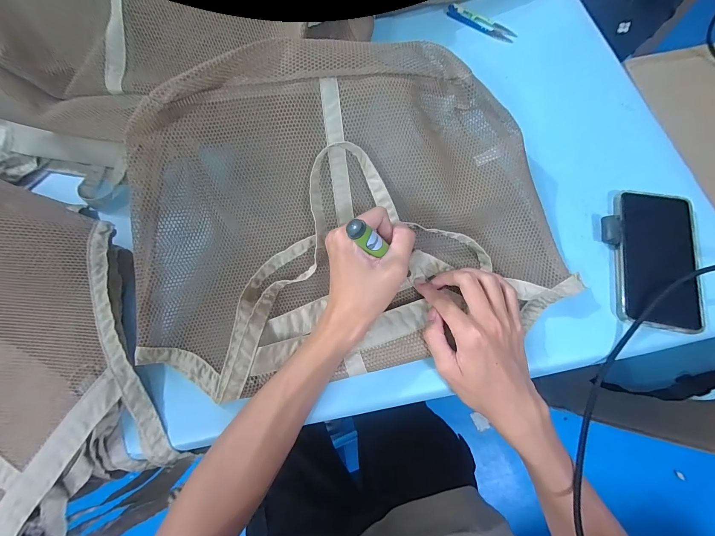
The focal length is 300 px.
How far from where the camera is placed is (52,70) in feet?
1.225

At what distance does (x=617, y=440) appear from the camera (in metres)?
0.993

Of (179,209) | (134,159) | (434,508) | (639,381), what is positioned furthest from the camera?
(639,381)

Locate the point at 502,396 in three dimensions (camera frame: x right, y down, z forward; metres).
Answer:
(0.136, 0.122, 0.287)

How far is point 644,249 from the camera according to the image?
35.3 centimetres

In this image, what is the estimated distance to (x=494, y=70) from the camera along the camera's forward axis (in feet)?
1.502

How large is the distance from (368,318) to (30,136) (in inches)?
22.08

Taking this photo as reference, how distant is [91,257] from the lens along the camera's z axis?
34.9 cm

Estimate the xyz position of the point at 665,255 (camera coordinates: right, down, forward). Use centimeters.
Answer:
(35.5, -1.5, 35.1)

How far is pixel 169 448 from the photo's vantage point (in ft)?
1.084

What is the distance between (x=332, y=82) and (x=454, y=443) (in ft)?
1.913

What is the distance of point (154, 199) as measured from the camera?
1.081ft

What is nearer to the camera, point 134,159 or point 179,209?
point 134,159

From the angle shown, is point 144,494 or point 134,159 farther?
point 144,494

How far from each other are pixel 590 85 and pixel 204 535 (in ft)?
2.282

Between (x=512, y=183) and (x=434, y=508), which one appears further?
(x=434, y=508)

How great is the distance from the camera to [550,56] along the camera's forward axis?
1.490 ft

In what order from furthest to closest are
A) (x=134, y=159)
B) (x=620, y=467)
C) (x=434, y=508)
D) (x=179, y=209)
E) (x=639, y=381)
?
1. (x=620, y=467)
2. (x=639, y=381)
3. (x=434, y=508)
4. (x=179, y=209)
5. (x=134, y=159)

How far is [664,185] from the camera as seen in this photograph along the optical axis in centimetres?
38.2

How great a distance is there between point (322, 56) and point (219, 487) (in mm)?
433

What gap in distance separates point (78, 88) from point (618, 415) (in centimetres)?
101.5

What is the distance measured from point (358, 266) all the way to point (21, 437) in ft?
1.239

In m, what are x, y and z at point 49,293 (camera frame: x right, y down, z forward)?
(-0.358, 0.030, 0.352)
